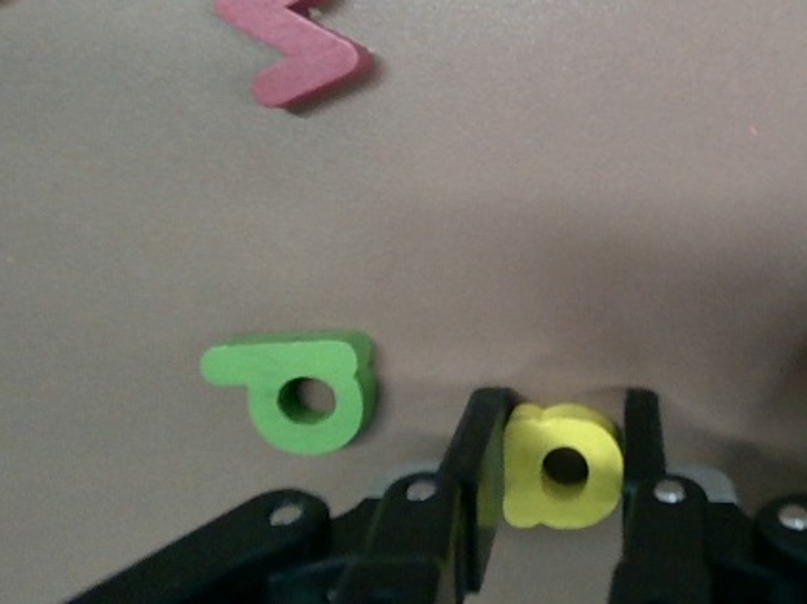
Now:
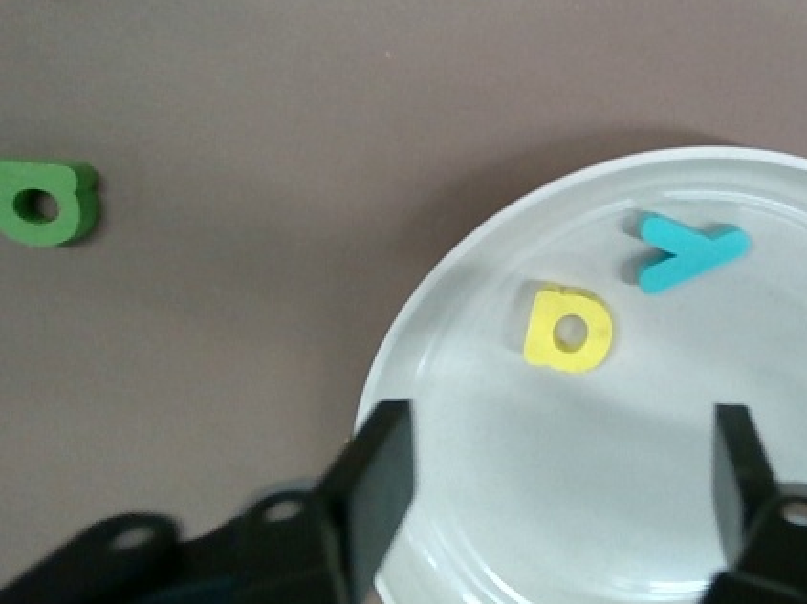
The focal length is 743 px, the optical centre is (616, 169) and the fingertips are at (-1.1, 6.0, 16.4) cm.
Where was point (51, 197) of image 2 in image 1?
[325, 386]
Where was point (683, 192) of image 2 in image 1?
out of view
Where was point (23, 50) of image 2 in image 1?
[275, 189]
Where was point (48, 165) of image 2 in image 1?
[318, 342]
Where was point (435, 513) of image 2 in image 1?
out of view
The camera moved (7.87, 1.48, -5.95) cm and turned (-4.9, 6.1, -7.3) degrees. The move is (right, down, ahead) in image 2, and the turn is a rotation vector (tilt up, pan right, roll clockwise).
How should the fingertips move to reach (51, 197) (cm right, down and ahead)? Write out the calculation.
In image 1: (325, 386)
Lens distortion: small
With the camera's turn undone = (325, 386) rotated by (4.9, -6.1, 7.3) degrees = (214, 283)
Shift in x = 214 − 51 = 163 px
Pixels from centre = 214 − 616 = -402 px
Depth = (focal length × move right − pixels from centre × move ahead) ÷ shift = (743 × 7.87 − (-402) × (-5.95)) ÷ 163 = (5847.41 − 2391.9) ÷ 163 = 3455.51 ÷ 163 = 21.2 cm
Right of the camera ≈ -16.4 cm
Down from the camera ≈ 0.8 cm
Offset = (right, down, depth) − fingertips = (-16.4, 0.8, 21.2) − (-1.1, 6.0, 16.4) = (-15.3, -5.2, 4.8) cm
Between the fingers? no
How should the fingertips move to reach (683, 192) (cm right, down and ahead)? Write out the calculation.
In image 1: out of view, so can't triangulate
Estimated depth ≈ 21.7 cm
Right of the camera = (x − centre x) × depth ÷ focal length = (683 − 616) × 21.7 ÷ 743 = 2.0 cm
Down from the camera = (y − centre y) × depth ÷ focal length = (192 − 169) × 21.7 ÷ 743 = 0.7 cm
Offset = (right, down, depth) − fingertips = (2.0, 0.7, 21.7) − (-1.1, 6.0, 16.4) = (3.1, -5.3, 5.3) cm
Between the fingers? no
